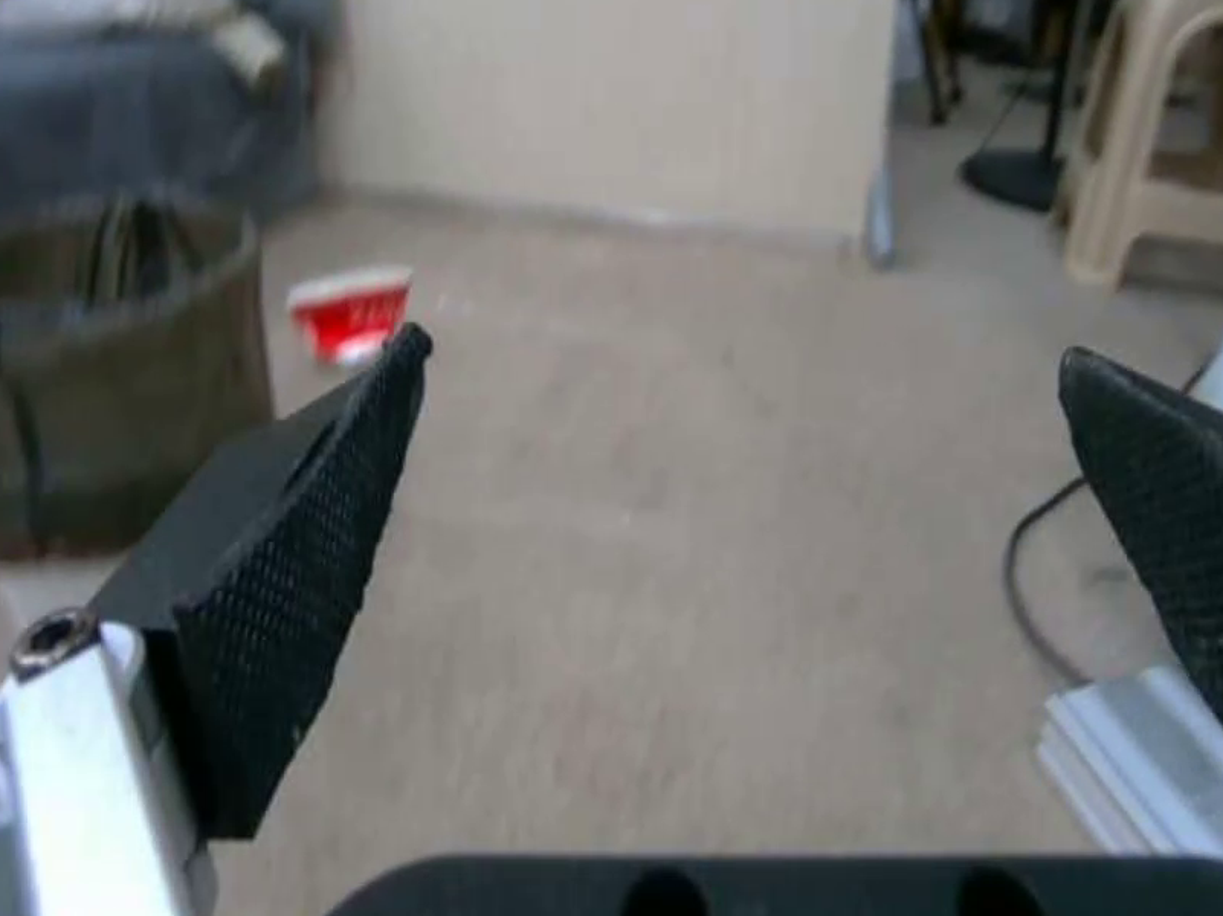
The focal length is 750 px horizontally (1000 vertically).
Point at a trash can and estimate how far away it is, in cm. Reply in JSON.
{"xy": [100, 370], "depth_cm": 51.8}
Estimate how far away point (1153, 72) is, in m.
1.318
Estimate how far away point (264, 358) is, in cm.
65.7
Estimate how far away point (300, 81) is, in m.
1.492
